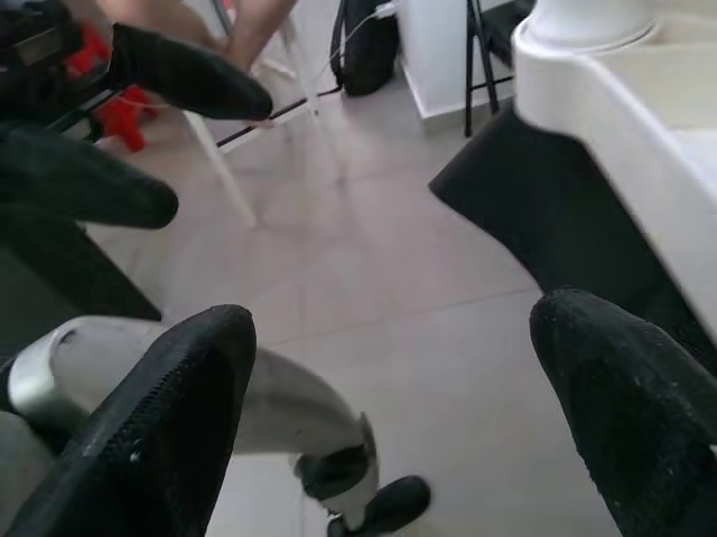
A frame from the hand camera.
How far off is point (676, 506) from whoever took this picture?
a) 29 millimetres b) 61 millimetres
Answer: b
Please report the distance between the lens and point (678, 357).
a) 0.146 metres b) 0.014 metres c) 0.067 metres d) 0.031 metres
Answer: c
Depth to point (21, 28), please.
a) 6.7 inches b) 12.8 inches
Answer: a
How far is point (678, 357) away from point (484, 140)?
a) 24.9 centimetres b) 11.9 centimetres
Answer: a
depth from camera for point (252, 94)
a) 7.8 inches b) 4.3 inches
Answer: a
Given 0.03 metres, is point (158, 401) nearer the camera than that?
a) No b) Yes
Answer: a
